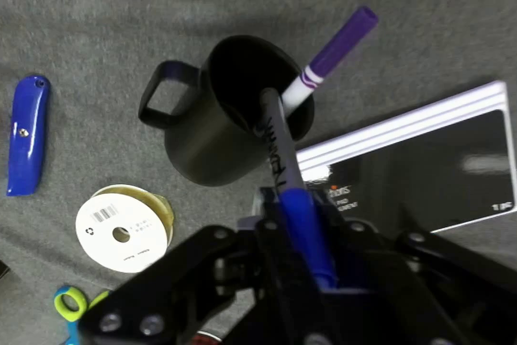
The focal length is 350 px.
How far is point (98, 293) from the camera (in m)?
0.440
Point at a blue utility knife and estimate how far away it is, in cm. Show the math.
Position in the image: (27, 137)
Edge pixels: (10, 134), (45, 137)
Span in the image = √((45 - 10)² + (137 - 134)²) = 35 px
Actual span ≈ 3.3 cm
Depth = focal length · actual span / span in the image = 350 · 3.3 / 35 = 33.0 cm
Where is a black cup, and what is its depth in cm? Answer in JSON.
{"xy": [218, 143], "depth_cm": 21.6}
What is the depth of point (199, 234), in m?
0.120
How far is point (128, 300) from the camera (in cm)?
8.9
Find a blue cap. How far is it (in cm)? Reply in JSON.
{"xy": [301, 220], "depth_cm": 14.3}
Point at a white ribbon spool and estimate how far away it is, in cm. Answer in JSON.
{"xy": [123, 232], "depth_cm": 39.2}
